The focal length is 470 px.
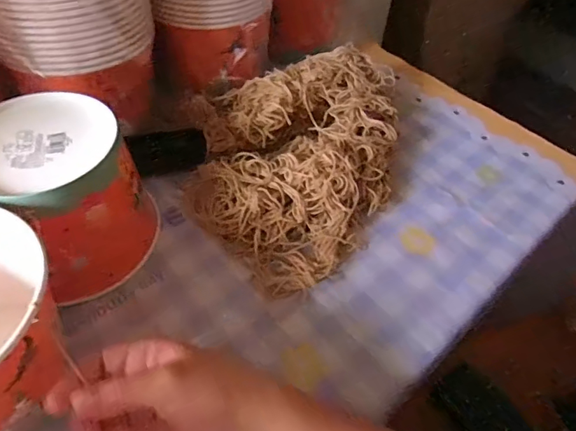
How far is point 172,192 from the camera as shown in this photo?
52.9 cm

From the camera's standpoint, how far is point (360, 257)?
495mm

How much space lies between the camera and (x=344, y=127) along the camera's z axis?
1.785 feet

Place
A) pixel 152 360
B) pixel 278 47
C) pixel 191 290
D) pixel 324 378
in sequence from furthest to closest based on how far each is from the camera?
pixel 278 47 → pixel 191 290 → pixel 324 378 → pixel 152 360

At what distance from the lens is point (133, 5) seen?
0.46 m

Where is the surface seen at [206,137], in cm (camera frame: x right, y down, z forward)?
(-9.7, -9.4, 56.0)

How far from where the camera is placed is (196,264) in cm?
47.9

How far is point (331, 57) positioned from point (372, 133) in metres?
0.12

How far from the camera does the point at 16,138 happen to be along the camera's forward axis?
412 millimetres

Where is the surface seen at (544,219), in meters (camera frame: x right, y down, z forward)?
(0.305, 0.004, 0.556)

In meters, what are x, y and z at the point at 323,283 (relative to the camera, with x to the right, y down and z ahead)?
(0.035, 0.066, 0.473)

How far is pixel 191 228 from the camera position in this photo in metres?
0.51

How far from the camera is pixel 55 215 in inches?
14.96

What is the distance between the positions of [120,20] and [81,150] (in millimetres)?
149

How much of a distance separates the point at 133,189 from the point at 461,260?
0.34 meters

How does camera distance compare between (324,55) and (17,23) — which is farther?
(324,55)

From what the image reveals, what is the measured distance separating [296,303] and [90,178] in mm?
215

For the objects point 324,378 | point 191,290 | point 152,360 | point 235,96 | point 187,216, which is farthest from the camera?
point 235,96

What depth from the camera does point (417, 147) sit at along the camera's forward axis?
61.2 cm

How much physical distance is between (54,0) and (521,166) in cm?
56.0

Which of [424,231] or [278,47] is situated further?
[278,47]

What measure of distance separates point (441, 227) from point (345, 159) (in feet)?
0.44

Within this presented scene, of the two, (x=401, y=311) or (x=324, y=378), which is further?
(x=401, y=311)
